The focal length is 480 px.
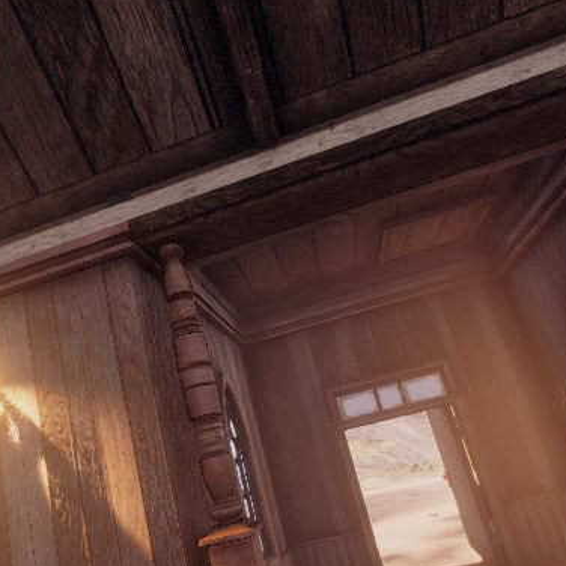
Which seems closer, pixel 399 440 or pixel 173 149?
pixel 173 149

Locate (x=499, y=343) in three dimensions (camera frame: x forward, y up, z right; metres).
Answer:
(6.91, -0.89, 2.89)

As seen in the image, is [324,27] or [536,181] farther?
[536,181]

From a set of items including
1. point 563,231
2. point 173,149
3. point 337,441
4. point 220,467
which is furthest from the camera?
point 337,441

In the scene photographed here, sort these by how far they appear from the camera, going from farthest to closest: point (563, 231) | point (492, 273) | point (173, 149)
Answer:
point (492, 273) > point (563, 231) > point (173, 149)

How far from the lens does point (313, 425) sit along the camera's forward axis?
22.5 feet

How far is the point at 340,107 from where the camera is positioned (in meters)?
3.75

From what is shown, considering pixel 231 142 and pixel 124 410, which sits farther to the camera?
pixel 231 142

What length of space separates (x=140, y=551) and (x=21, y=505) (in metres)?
0.97

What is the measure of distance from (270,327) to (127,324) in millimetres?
4019

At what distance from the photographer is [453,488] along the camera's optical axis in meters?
7.73

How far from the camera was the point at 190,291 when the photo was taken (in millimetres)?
3560

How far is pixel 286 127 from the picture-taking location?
12.3ft

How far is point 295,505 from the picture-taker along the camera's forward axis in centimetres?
654

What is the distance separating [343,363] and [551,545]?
3373mm

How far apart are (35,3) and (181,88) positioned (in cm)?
106

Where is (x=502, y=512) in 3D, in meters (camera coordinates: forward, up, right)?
(6.16, -2.95, 2.74)

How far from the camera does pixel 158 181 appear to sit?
3.83 meters

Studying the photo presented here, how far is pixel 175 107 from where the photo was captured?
362 centimetres

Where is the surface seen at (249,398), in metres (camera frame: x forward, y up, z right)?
(6.73, -1.67, -0.51)

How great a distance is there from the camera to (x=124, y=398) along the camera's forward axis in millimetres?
3241

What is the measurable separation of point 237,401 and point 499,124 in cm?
367

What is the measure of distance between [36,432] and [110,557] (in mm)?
1046
